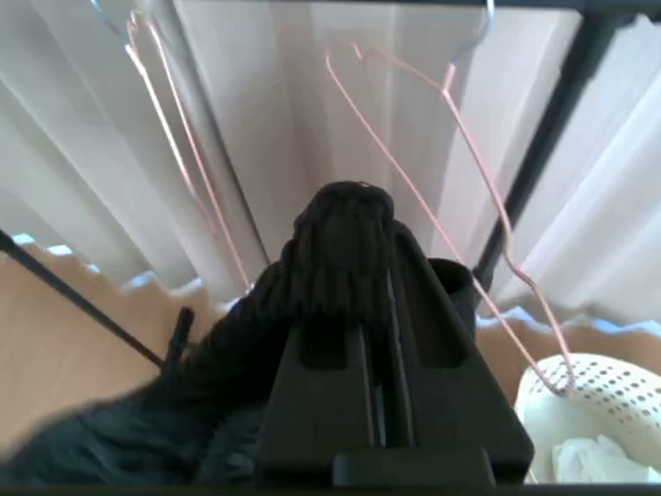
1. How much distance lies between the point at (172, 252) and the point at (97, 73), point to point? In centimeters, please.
64.7
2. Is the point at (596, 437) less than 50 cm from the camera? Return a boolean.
False
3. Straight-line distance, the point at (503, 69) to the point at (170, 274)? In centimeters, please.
115.2
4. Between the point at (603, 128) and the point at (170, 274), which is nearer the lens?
point at (603, 128)
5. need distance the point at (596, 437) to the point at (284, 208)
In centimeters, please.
102.5
